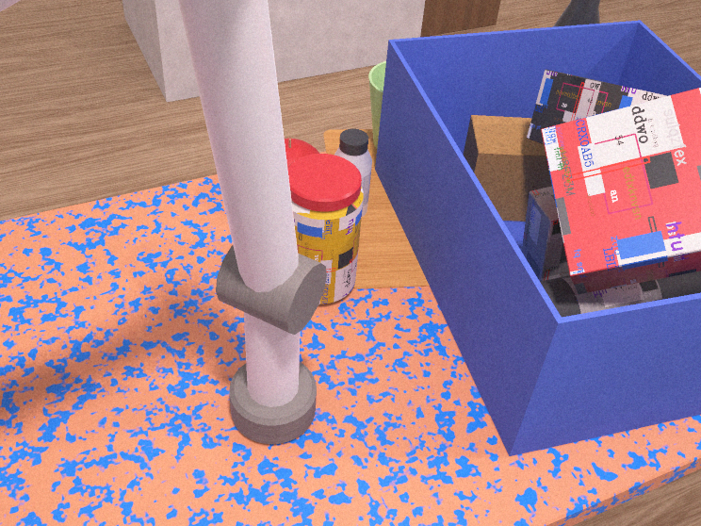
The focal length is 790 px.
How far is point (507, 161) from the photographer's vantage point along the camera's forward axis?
82.3 centimetres

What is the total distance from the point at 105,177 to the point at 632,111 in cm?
172.1

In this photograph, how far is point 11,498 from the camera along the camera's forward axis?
614 mm

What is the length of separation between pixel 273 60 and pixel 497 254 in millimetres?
287

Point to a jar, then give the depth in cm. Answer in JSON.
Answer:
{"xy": [328, 217], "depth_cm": 69.4}

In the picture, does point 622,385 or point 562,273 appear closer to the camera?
point 622,385

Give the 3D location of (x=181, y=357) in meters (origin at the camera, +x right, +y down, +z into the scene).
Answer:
(-0.154, 0.086, 0.721)

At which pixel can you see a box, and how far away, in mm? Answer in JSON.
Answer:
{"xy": [643, 191], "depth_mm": 602}

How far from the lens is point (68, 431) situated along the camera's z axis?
2.164 ft

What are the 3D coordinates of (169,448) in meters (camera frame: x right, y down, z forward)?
(-0.150, 0.153, 0.654)

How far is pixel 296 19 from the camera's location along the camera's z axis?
7.742ft

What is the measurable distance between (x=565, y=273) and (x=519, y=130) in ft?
0.65

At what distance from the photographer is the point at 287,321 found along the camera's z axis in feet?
1.80

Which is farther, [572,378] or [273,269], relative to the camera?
[572,378]

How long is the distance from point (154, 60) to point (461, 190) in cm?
190.2

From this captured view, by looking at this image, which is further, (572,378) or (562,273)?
(562,273)

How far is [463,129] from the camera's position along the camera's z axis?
0.92 m

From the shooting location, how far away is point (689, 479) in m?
1.55

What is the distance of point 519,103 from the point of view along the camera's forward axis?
36.19 inches
